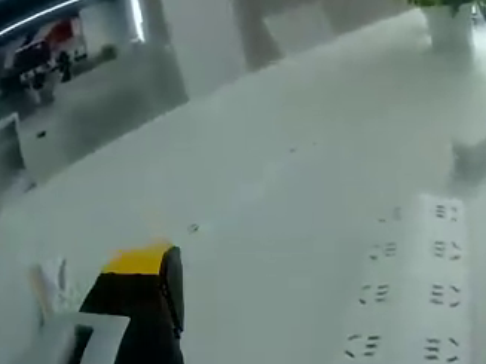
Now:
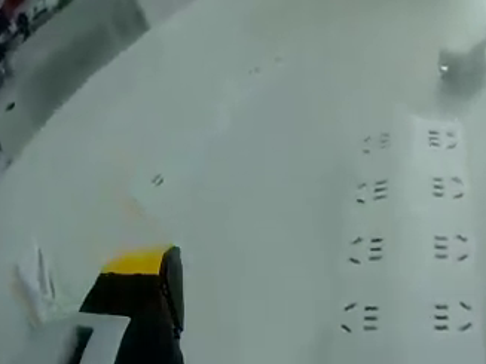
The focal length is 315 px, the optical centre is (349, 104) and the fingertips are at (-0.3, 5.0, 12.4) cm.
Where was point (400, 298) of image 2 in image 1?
[398, 332]
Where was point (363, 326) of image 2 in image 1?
[364, 352]
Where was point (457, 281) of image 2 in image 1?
[448, 322]
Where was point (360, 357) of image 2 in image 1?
out of view
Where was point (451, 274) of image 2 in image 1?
[444, 316]
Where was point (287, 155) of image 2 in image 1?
[312, 220]
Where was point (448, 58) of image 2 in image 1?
[459, 149]
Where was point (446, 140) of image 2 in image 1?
[450, 213]
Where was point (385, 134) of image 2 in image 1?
[398, 208]
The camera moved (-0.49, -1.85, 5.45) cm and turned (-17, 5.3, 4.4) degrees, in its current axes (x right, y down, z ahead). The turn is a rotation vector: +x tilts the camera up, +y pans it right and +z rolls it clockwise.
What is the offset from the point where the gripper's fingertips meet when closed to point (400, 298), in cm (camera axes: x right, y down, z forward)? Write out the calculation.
Same point in image 1: (398, 332)
Lens distortion: too large to triangulate
Estimated depth ≈ 16.1 cm
Right of the camera ≈ 3.1 cm
Down from the camera ≈ 11.6 cm
From the fingertips = (right, down, depth) − fingertips = (3.1, 11.6, 16.1) − (-0.3, 5.0, 12.4) = (3.4, 6.6, 3.7) cm
Would closing now pinch that exact spot? no
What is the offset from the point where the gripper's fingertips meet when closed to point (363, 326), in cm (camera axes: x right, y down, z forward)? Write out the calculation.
Same point in image 1: (364, 352)
Lens distortion: too large to triangulate
Estimated depth ≈ 15.0 cm
Right of the camera ≈ 0.8 cm
Down from the camera ≈ 12.9 cm
From the fingertips = (right, down, depth) − fingertips = (0.8, 12.9, 15.0) − (-0.3, 5.0, 12.4) = (1.1, 7.9, 2.6) cm
Would closing now pinch that exact spot? no
